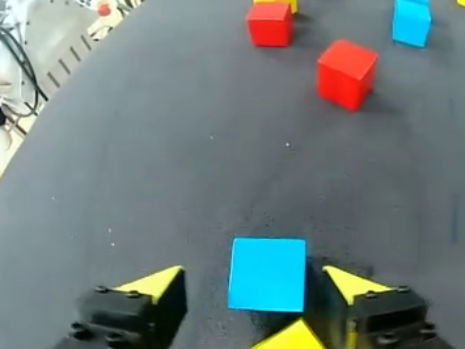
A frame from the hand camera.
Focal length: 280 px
Q1. Leaving out the nearer of the blue cube at x=267, y=280 and the red cube at x=349, y=63 to the camera, is the blue cube at x=267, y=280 the one left?
A1. No

Q2. With x increasing toward the image's left edge, which of the red cube at x=349, y=63 or the blue cube at x=267, y=280 has the smaller x?
A2. The red cube

Q3. In this photo, which way should my eyes move to go from the red cube at x=349, y=63 to the blue cube at x=267, y=280, left or right?
A3. Left

